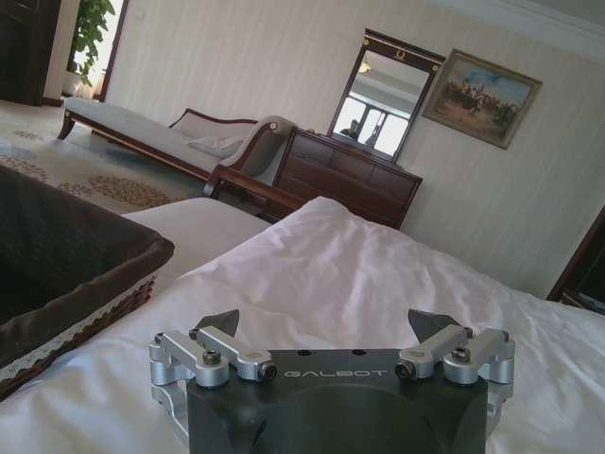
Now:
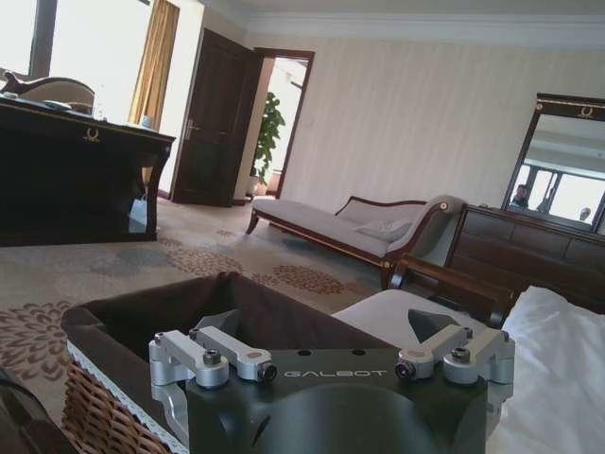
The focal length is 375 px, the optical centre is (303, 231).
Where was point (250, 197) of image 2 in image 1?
[69, 97]
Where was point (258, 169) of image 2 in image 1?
[79, 65]
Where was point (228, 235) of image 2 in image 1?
[31, 138]
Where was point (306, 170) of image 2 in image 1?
[137, 73]
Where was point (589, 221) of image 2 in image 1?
[392, 153]
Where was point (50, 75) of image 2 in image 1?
out of view
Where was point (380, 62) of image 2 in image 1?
out of view
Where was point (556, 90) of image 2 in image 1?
[381, 29]
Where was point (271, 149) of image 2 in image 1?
[96, 42]
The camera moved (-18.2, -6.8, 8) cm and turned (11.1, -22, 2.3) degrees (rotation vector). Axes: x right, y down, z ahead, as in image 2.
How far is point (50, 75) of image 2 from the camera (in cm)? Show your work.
In image 1: out of view, so can't triangulate
Depth ~ 351.3 cm
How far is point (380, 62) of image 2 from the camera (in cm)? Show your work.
In image 1: out of view, so can't triangulate
Depth ~ 373.1 cm
